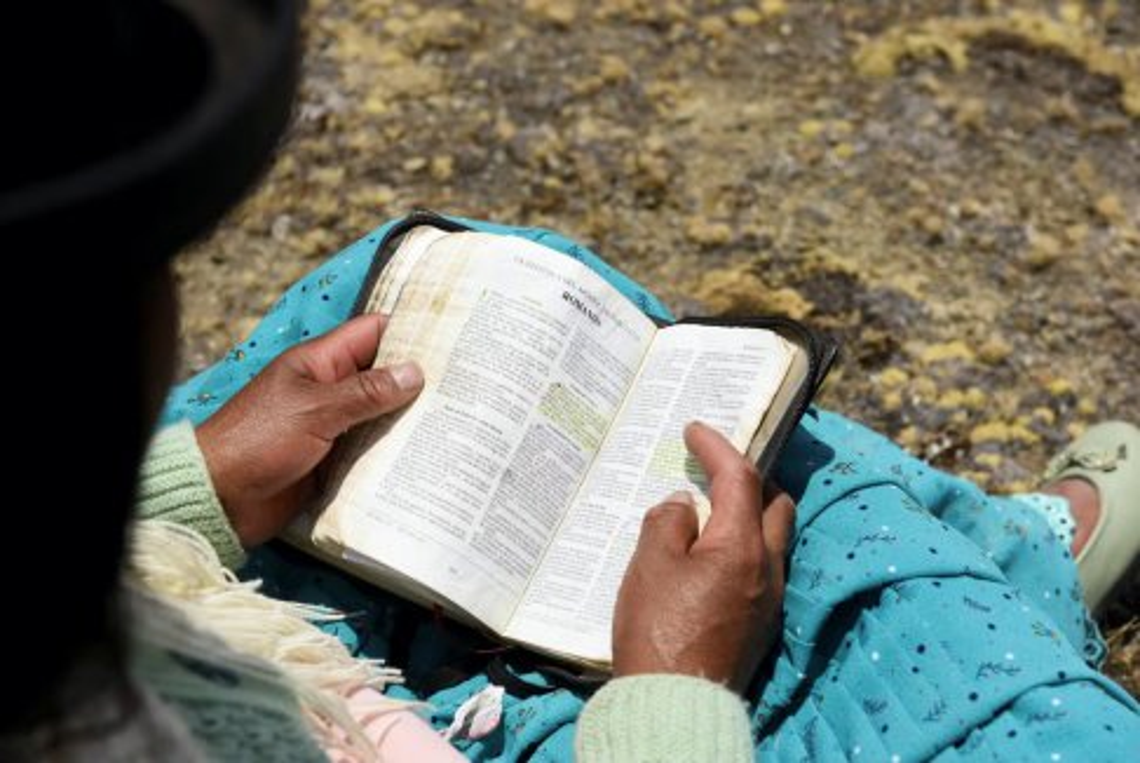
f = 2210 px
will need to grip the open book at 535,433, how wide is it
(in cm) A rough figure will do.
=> 26 centimeters
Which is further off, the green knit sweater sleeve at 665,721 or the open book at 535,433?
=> The open book
